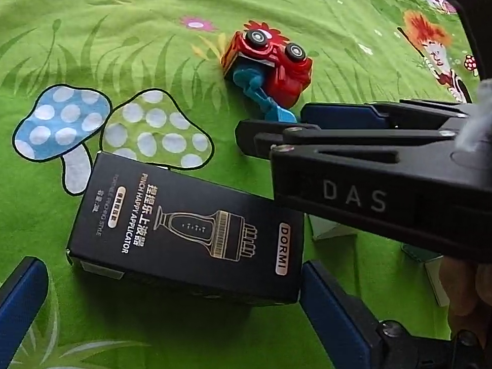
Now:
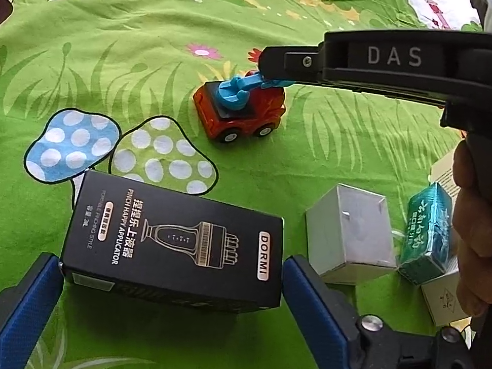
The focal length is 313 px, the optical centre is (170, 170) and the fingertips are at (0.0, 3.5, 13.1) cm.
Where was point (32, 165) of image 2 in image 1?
[21, 144]
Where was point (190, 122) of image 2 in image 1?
[183, 95]
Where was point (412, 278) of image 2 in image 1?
[416, 256]
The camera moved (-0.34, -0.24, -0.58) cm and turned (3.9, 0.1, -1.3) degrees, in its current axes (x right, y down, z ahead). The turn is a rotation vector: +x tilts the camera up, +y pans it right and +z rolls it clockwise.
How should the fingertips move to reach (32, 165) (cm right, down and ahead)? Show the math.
Match in image 1: (21, 144)
Lens distortion: too large to triangulate
Depth ≈ 14.6 cm
Right of the camera ≈ -7.0 cm
Down from the camera ≈ -0.3 cm
From the fingertips = (right, down, depth) - fingertips = (-7.0, -0.3, 14.6) - (0.0, 3.5, 13.1) = (-7.0, -3.8, 1.5) cm
If I closed now, would that point be between the fingertips? no
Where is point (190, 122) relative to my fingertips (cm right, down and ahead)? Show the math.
Match in image 1: (183, 95)
Lens distortion: small
With the camera's turn undone = (183, 95) rotated by (-3.9, -0.1, 1.3) degrees = (184, 118)
Shift in x = 184 - 190 = -6 px, too small to triangulate
Depth ≈ 18.4 cm
Right of the camera = (x - centre x) · depth / focal length = (190 - 170) · 18.4 / 313 = 1.2 cm
Down from the camera = (y - centre y) · depth / focal length = (122 - 170) · 18.4 / 313 = -2.8 cm
From the fingertips = (right, down, depth) - fingertips = (1.2, -2.8, 18.4) - (0.0, 3.5, 13.1) = (1.2, -6.3, 5.3) cm
If I closed now, would that point be between the fingertips? no
